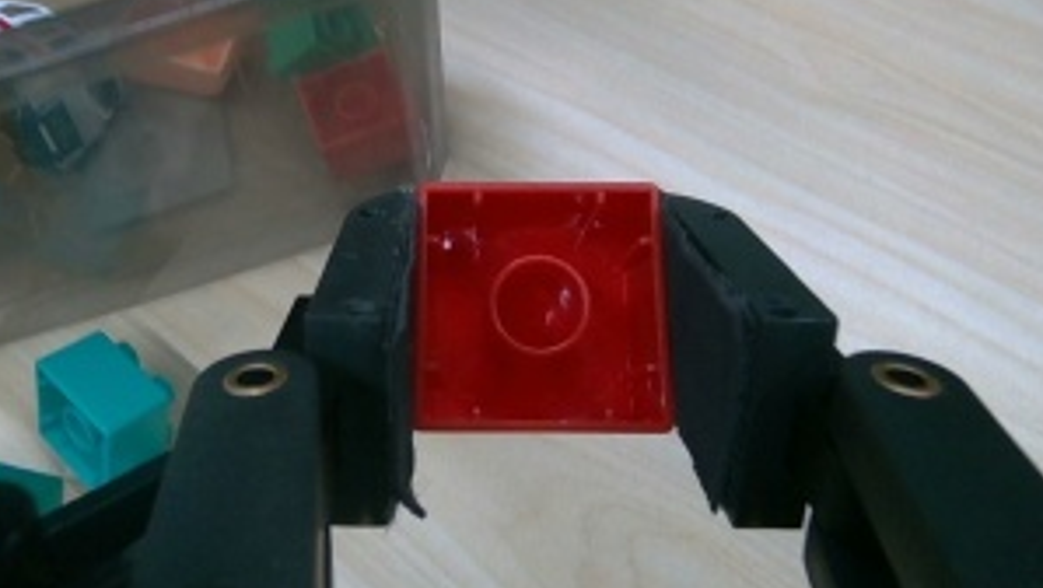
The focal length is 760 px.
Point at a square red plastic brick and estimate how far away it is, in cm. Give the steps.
Location: (540, 292)
Opposite edges: (542, 187), (542, 428)
Span in pixels = 428 − 187 = 241 px
Actual span ≈ 3.0 cm
Depth = focal length × actual span ÷ span in pixels = 760 × 3.0 ÷ 241 = 9.5 cm
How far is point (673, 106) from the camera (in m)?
0.258
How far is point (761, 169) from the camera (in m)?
0.244
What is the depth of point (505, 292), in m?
0.097
